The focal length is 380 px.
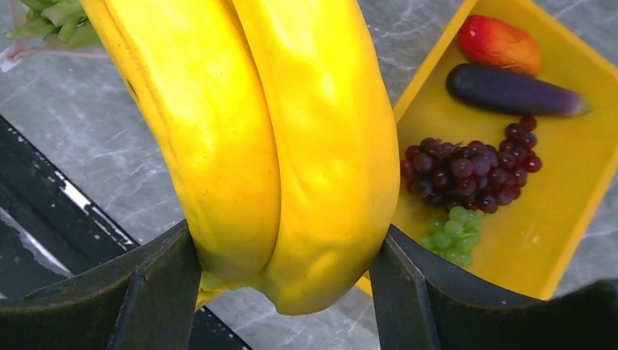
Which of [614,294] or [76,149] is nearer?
[614,294]

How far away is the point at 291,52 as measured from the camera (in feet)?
0.294

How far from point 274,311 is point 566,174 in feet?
1.259

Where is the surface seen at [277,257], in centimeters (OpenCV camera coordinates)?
(-1.0, 2.6, 11.9)

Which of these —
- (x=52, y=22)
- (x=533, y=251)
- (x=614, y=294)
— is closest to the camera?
(x=614, y=294)

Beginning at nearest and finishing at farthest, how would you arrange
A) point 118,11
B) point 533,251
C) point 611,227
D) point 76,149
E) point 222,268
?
point 118,11, point 222,268, point 76,149, point 533,251, point 611,227

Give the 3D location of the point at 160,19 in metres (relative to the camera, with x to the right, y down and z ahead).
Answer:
(-0.035, -0.037, 0.089)

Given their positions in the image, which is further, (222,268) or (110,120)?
(110,120)

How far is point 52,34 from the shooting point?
0.220m

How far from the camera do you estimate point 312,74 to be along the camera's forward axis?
92 millimetres

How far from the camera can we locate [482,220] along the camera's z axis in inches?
18.00

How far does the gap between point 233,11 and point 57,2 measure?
0.169 m

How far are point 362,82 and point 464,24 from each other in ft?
1.339

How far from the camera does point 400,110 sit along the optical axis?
0.390 meters

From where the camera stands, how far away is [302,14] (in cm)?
8.9

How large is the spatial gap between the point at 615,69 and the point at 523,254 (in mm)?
237

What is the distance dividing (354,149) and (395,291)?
0.129ft

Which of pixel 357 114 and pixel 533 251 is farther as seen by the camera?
pixel 533 251

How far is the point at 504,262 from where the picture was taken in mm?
454

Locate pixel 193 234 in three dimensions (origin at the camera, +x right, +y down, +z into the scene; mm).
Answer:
(-35, 18, 117)

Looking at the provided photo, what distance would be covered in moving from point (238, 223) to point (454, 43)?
17.60 inches

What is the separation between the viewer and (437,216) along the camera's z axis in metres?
0.445

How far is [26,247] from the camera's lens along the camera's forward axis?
14.71 inches
